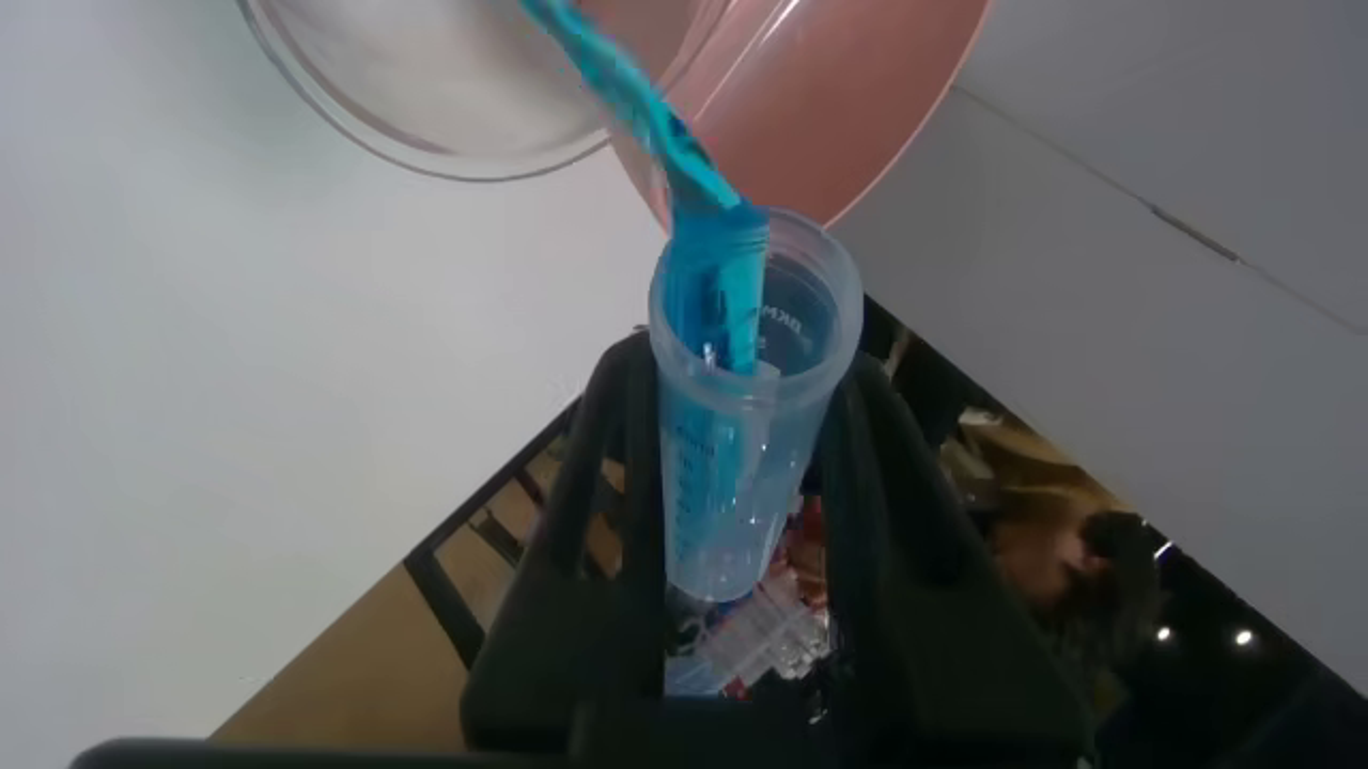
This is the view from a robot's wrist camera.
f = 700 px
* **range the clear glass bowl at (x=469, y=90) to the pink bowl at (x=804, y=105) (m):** 0.133
